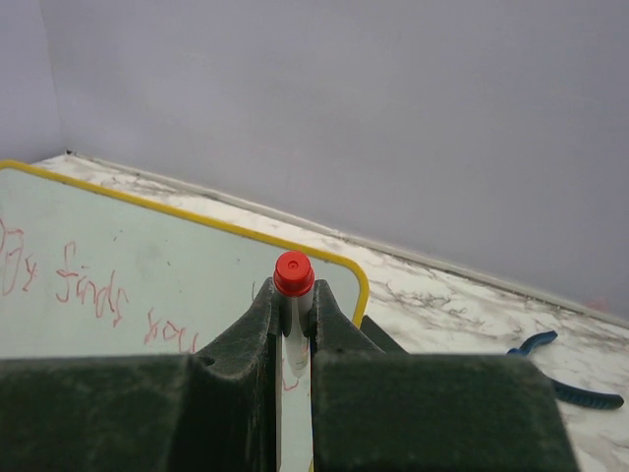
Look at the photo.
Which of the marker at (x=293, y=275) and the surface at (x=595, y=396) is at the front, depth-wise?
That's the marker at (x=293, y=275).

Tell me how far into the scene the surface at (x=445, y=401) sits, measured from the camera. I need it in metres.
About 0.035 metres from the camera.

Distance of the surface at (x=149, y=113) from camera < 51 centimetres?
Nope.

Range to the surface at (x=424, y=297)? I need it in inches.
The surface at (x=424, y=297) sits about 22.2 inches away.

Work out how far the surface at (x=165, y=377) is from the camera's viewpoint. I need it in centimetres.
It's about 3.4 centimetres away.

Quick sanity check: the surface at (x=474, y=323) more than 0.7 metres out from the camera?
Nope.

